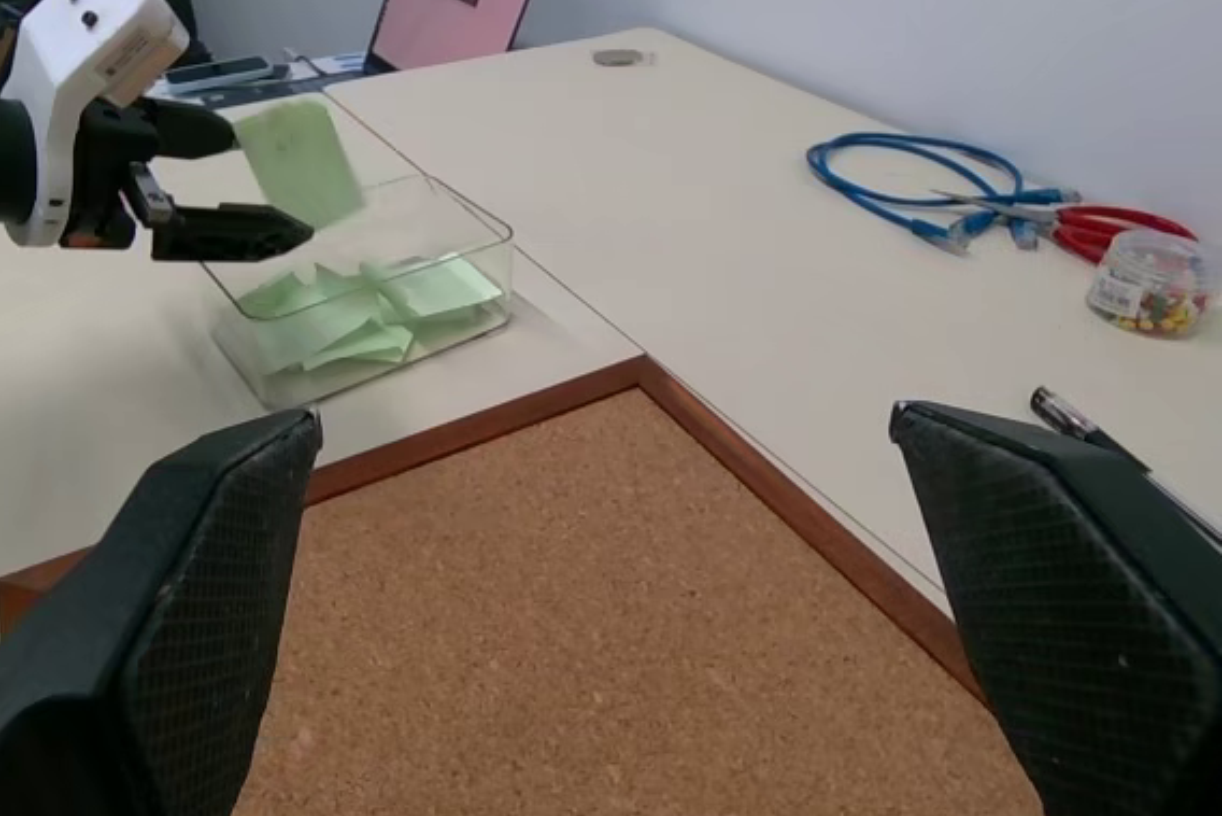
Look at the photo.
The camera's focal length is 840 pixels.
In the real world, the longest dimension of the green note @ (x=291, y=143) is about 2.8 inches.
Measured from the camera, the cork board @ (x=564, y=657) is 11.1 inches away.
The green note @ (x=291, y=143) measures 2.0 inches across.
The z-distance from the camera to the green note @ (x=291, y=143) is 17.3 inches.
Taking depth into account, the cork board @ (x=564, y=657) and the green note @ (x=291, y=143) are 11.7 inches apart.
